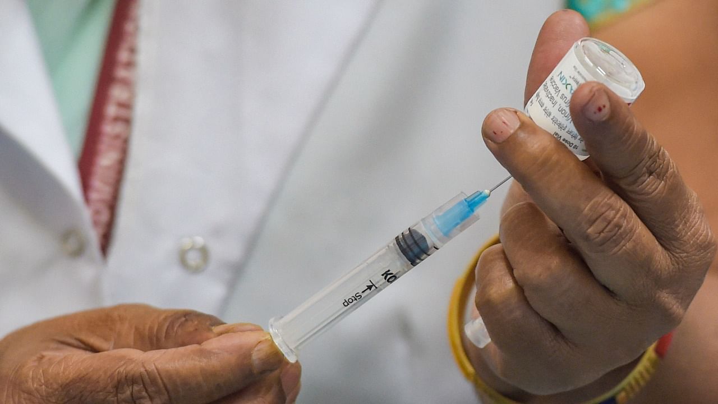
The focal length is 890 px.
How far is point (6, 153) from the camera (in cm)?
34.5
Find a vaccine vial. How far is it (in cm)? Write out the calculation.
Position in the image: (576, 74)
Edges: (538, 125), (622, 53)
Apparent size = √((622 - 538)² + (125 - 53)²) = 111 px
True size ≈ 2.9 cm
Distance = focal length · true size / apparent size = 890 · 2.9 / 111 = 23.3 cm
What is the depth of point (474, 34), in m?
0.340
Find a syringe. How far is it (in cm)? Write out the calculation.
Position in the image: (377, 273)
Edges: (276, 342), (508, 178)
Apparent size = √((508 - 276)² + (342 - 178)²) = 284 px
True size ≈ 8.9 cm
Distance = focal length · true size / apparent size = 890 · 8.9 / 284 = 27.9 cm
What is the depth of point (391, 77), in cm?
34.2
